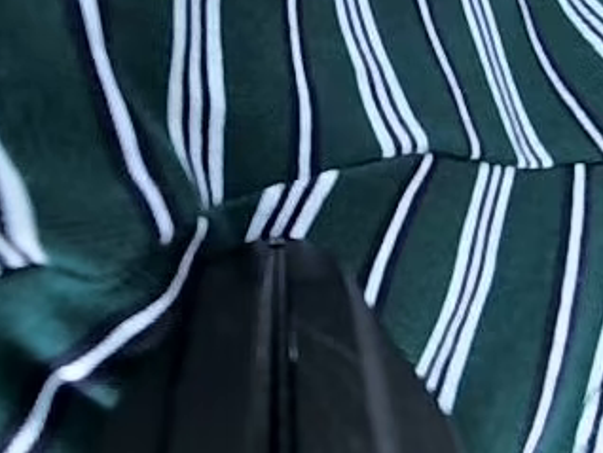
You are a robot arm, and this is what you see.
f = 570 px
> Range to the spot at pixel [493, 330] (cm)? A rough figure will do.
12 centimetres.
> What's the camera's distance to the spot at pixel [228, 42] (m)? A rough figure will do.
0.10 metres.
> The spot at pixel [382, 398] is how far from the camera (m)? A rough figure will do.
0.06 metres.
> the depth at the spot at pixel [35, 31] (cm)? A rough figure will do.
8 centimetres.
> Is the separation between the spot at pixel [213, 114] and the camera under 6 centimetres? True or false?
False.
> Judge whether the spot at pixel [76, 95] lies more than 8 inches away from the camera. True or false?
False.
